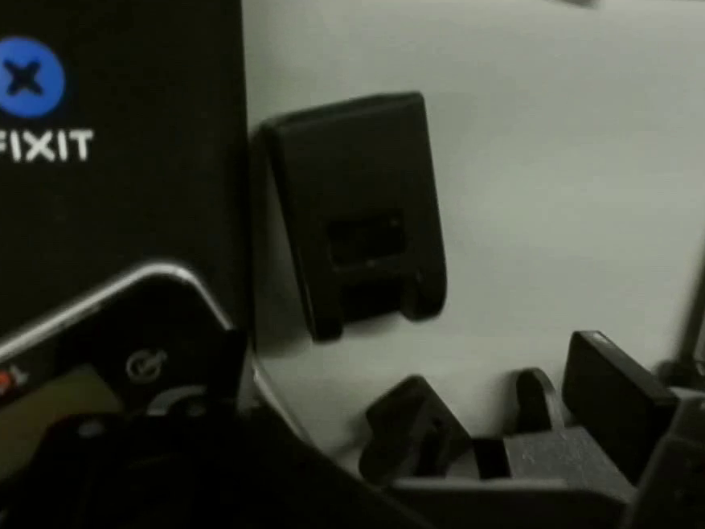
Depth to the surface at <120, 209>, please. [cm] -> Roughly 18 centimetres from the viewpoint.
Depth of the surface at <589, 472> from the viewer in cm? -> The depth is 23 centimetres.
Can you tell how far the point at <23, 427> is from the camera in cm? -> About 18 centimetres.
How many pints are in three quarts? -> There are six pints in three quarts.
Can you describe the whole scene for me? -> A small black plastic piece with rectangular openings lies on a pale surface, next to a black item with a blue circle logo and white lettering. A dark object with a shiny silver edge is at the lower left, and dark gripper parts show along the bottom. The image is dim and a bit blurry.
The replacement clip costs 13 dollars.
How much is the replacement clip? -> 13 dollars
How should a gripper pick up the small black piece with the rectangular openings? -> Grip it gently by its two long sides and lift it straight up.
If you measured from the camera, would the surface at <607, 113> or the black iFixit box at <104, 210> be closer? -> the black iFixit box at <104, 210>
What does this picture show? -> It is a dim close-up of a small black plastic part on a light surface, with a black iFixit-branded item beside it and gripper parts at the bottom.
